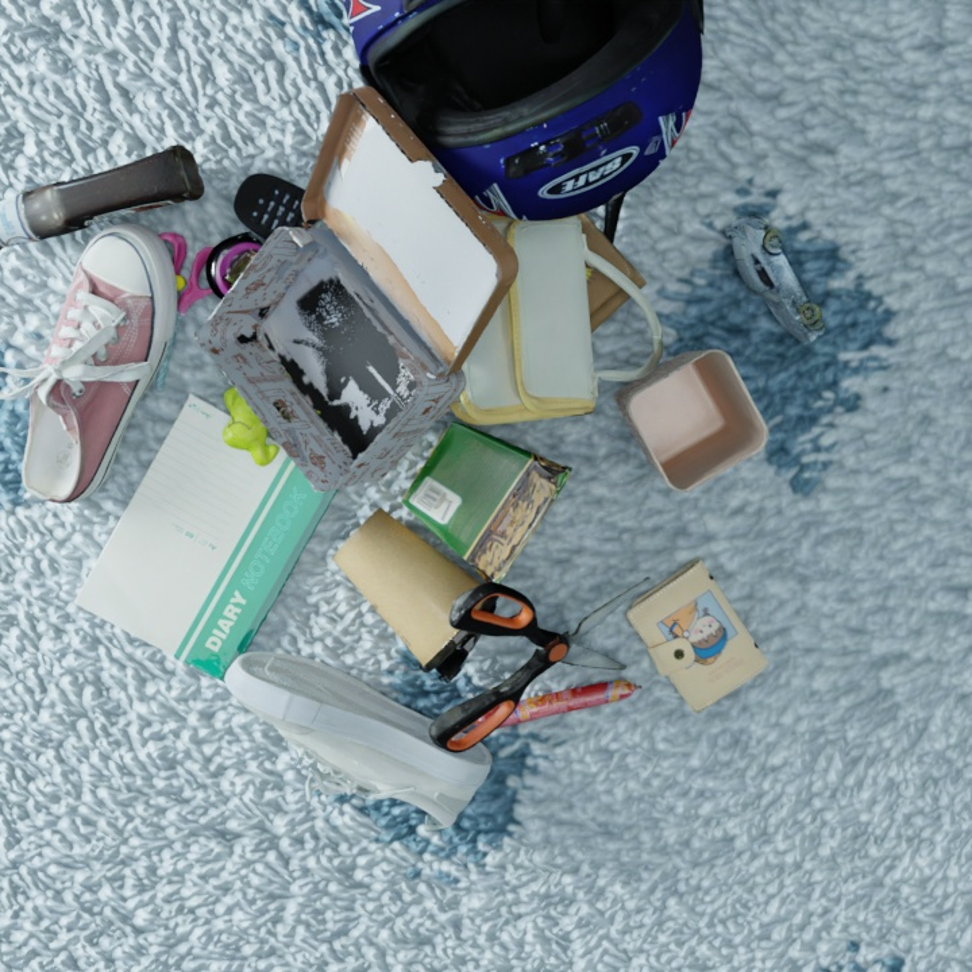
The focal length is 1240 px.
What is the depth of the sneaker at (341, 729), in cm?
106.1
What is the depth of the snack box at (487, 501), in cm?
101.8
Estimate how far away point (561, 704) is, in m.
1.08
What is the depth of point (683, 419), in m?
0.97
